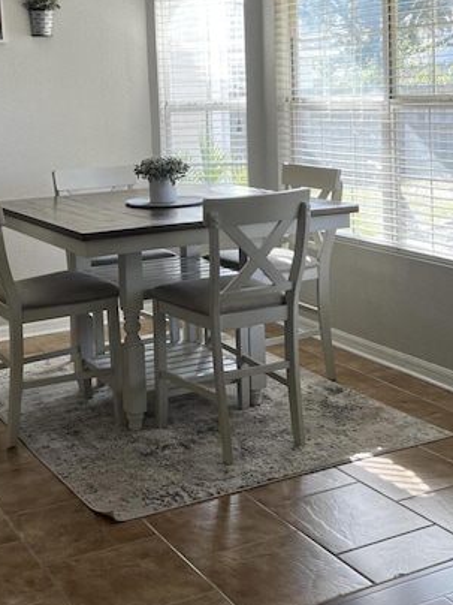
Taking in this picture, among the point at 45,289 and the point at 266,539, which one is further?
the point at 45,289

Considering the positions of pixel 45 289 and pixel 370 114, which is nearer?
pixel 45 289

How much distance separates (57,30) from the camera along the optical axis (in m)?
5.08

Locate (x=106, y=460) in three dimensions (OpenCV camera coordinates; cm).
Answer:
(-43, 56, 350)

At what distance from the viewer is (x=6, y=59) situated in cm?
497

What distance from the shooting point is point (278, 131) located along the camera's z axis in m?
5.17

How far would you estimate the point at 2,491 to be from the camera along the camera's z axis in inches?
129

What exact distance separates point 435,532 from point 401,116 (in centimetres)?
203

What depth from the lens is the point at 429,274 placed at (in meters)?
4.25

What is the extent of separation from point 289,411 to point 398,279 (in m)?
0.93

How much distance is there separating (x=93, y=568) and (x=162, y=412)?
1092mm

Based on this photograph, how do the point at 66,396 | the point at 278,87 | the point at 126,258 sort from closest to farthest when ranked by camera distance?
the point at 126,258 < the point at 66,396 < the point at 278,87

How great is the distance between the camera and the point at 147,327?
5.32 metres

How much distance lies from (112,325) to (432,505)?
4.59ft

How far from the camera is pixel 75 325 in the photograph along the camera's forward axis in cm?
414

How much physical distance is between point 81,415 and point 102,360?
13.2 inches

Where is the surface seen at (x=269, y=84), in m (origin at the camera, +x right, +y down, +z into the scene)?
(0.24, -1.19, 5.16)

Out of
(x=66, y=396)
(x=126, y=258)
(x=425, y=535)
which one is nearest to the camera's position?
(x=425, y=535)

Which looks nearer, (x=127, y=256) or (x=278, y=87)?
(x=127, y=256)

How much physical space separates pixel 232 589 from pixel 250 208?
4.12 ft

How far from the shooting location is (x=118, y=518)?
3046mm

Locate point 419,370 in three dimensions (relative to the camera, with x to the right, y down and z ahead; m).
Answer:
(0.86, 0.29, 4.40)

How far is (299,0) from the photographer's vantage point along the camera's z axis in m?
4.83
